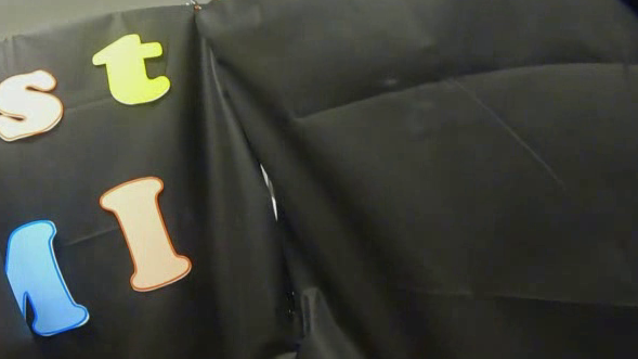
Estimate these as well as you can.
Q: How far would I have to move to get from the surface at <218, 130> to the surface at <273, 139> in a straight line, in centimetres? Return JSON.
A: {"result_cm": 19.6}
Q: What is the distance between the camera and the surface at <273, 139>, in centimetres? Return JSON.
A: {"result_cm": 74.7}
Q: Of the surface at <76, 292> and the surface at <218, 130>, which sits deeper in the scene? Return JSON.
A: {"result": "surface at <218, 130>"}
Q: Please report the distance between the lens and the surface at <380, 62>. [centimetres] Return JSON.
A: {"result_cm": 54.2}
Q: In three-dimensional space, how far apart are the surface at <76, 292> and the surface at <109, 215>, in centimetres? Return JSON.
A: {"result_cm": 22.3}
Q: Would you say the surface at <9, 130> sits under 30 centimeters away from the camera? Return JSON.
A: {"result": false}
